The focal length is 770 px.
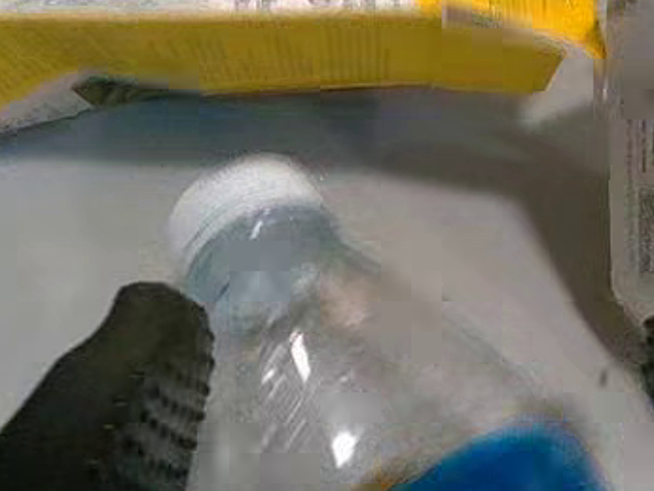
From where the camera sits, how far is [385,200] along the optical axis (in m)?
0.175

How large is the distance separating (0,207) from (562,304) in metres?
0.122

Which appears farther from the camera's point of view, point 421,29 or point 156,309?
point 421,29

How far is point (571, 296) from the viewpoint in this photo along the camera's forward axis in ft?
0.523

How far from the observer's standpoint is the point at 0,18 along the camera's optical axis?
0.147 m

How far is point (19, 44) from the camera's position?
0.153 m

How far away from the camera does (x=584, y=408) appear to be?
142 millimetres

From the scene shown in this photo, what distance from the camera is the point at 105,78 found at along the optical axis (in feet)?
0.555

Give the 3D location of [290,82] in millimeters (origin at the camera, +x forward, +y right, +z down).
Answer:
(166, -7, -35)

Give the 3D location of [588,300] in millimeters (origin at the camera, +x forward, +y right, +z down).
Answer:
(159, 56, 12)

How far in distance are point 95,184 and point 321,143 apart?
5.3cm

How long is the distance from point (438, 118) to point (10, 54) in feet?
0.320

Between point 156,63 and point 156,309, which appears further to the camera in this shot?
point 156,63

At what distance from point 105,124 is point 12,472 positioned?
0.133 m

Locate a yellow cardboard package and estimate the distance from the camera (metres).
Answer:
[154,44], 0.157 metres

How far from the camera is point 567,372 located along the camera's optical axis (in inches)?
5.80

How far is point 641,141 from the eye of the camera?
128 mm

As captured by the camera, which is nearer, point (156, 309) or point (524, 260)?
point (156, 309)
